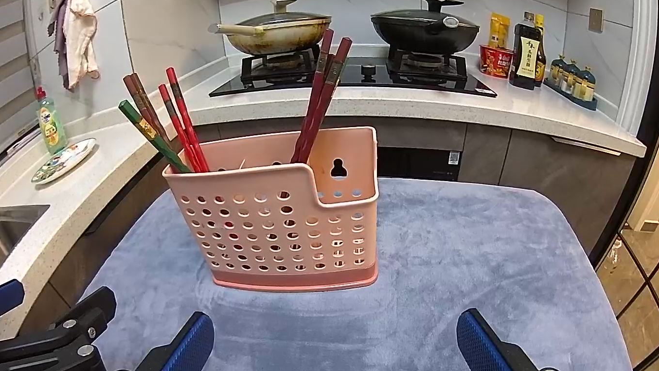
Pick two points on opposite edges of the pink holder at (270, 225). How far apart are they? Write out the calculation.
Physical size ≈ 15.9 cm
Edges: (267, 134), (280, 291)
Size in the image = √((280 - 267)² + (291 - 134)²) = 158 px
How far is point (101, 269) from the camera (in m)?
0.348
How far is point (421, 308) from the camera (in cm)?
27.9
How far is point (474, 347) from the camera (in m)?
0.098
